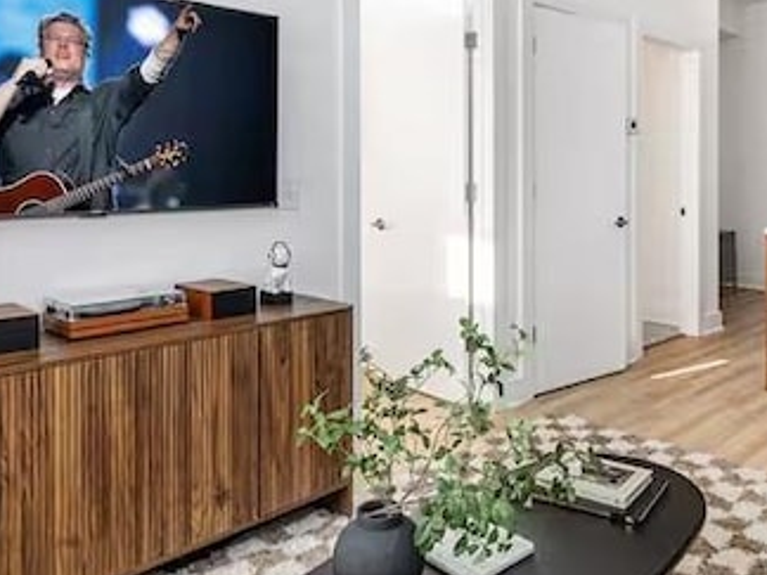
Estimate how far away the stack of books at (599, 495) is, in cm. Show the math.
Endpoints: (546, 503), (667, 484)
Real size: about 30.0 cm
Size in the image = sqrt((667 - 546)^2 + (503 - 484)^2) = 122 px
Focal length: about 780 px
Distance from the camera = focal length * real size / size in the image = 780 * 30.0 / 122 = 191.8 cm
